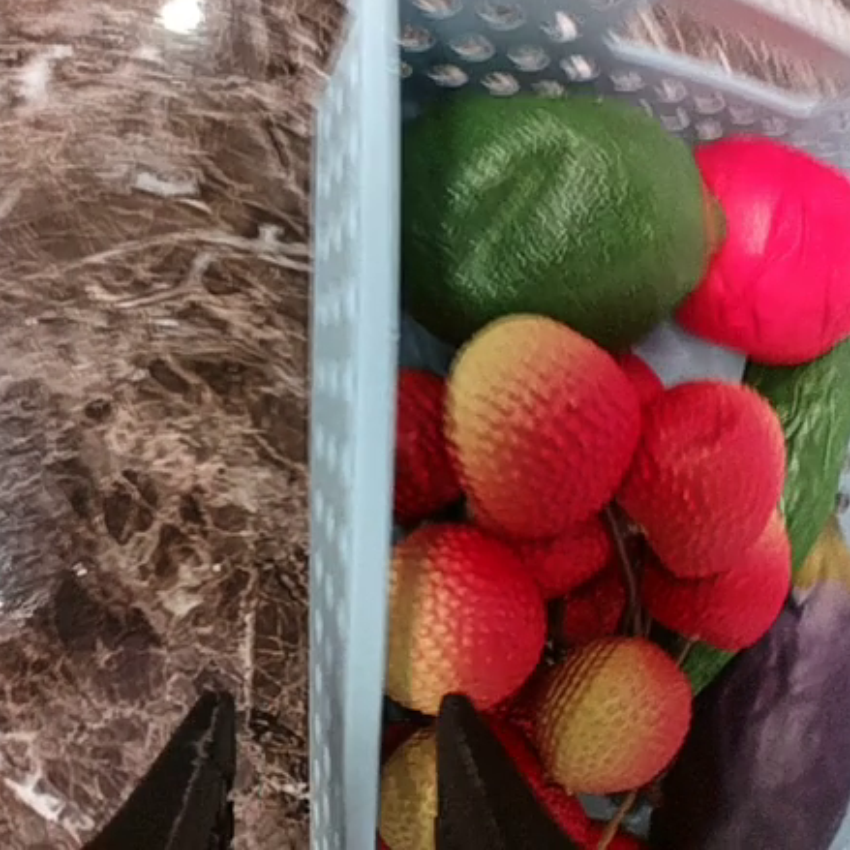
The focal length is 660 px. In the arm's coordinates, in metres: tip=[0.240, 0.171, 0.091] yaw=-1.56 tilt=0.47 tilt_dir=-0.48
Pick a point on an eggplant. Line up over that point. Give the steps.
Eggplant: pixel (761, 777)
Where the gripper would land: (334, 723)
Error right in the image ≈ 0.140 m
Error up in the image ≈ -0.072 m
Image right, in the arm's axes = (cos(yaw), sin(yaw)) = (cos(-1.56), sin(-1.56)) = (0.011, -1.000)
Image up, in the arm's axes = (-sin(yaw), cos(yaw)) = (1.000, 0.011)
Move = error right × image right + error up × image up = 0.140 × (0.011, -1.000) + (-0.072) × (1.000, 0.011) = (-0.070, -0.141) m
Goal = tip + move = (0.240, 0.171) + (-0.070, -0.141) = (0.170, 0.030) m
Distance to move = √((-0.070)² + (-0.141)²) = 0.157 m
Lined up to begin with (within 0.02 m)? 0.157 ≥ 0.02, so no
